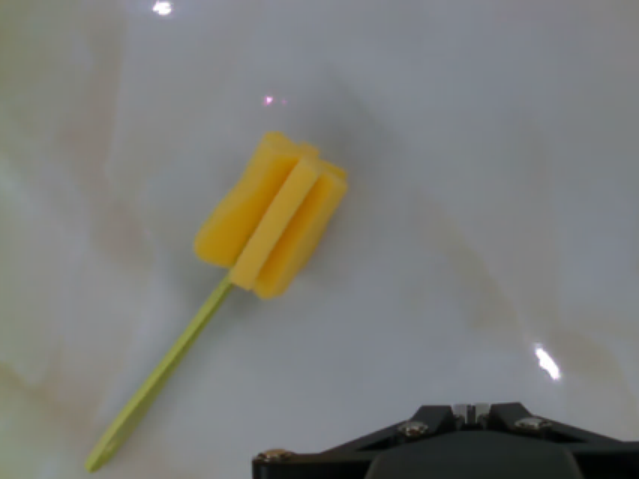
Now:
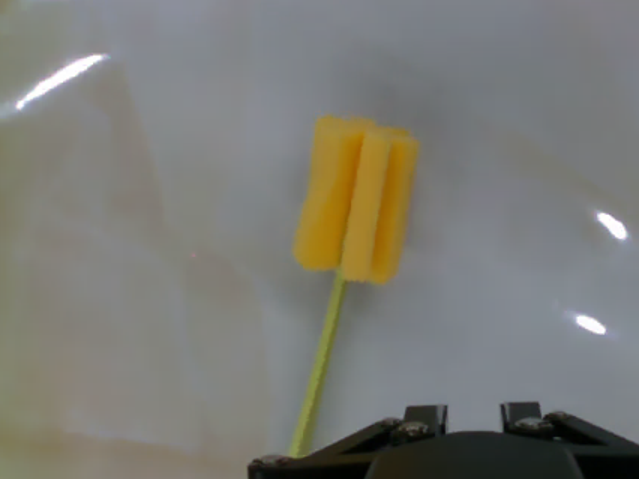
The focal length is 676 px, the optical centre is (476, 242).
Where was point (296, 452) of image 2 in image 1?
[121, 425]
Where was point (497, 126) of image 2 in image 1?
[429, 200]
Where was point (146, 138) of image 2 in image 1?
[109, 87]
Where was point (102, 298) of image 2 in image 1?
[7, 212]
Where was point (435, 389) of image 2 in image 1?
[277, 416]
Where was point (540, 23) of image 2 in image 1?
[501, 127]
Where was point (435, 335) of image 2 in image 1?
[298, 366]
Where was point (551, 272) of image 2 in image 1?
[427, 349]
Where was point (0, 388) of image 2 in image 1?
out of view
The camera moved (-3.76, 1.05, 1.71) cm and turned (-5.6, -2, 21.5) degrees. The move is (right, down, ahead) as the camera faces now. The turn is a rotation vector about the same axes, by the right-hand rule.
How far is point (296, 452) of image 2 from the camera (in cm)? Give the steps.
In image 1: (121, 425)
Lens distortion: small
Corrected for the turn = (121, 425) rotated by (5.6, 2, -21.5) degrees = (235, 462)
Shift in x = 235 − 296 = -61 px
Pixels from centre = 235 − 476 = -241 px
Depth = (focal length × move right − pixels from centre × move ahead) ÷ shift = (676 × (-3.76) − (-241) × 1.71) ÷ (-61) = (-2541.76 − (-412.11)) ÷ (-61) = -2129.65 ÷ (-61) = 34.9 cm
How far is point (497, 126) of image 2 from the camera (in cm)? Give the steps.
In image 1: (429, 200)
Lens distortion: small
Corrected for the turn = (429, 200) rotated by (5.6, 2, -21.5) degrees = (427, 151)
Shift in x = 427 − 497 = -70 px
Pixels from centre = 427 − 476 = -49 px
Depth = (focal length × move right − pixels from centre × move ahead) ÷ shift = (676 × (-3.76) − (-49) × 1.71) ÷ (-70) = (-2541.76 − (-83.79)) ÷ (-70) = -2457.97 ÷ (-70) = 35.1 cm
